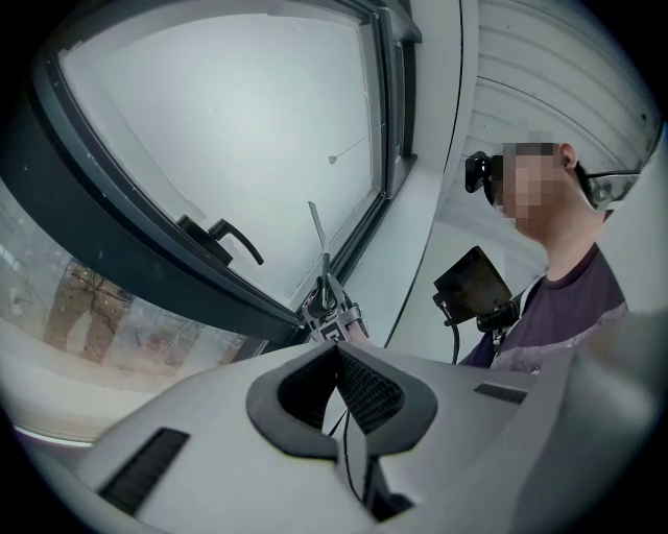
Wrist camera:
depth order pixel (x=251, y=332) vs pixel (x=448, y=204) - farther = pixel (x=448, y=204)
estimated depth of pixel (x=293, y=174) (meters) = 0.370
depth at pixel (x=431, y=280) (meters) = 0.592
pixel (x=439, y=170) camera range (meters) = 0.968
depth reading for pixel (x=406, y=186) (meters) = 0.916
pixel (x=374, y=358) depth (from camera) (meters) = 0.080
